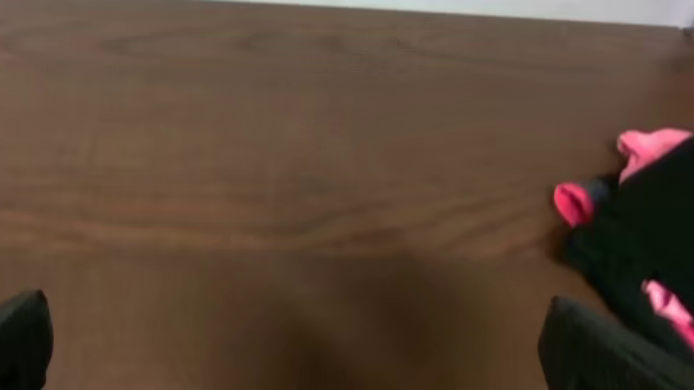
(1) Distance of the black garment at [693, 220] from the gripper fingertips? Round it. Reply in plain English.
Solution: Measured at the fingertips, my distance to the black garment at [693, 220] is 0.34 meters.
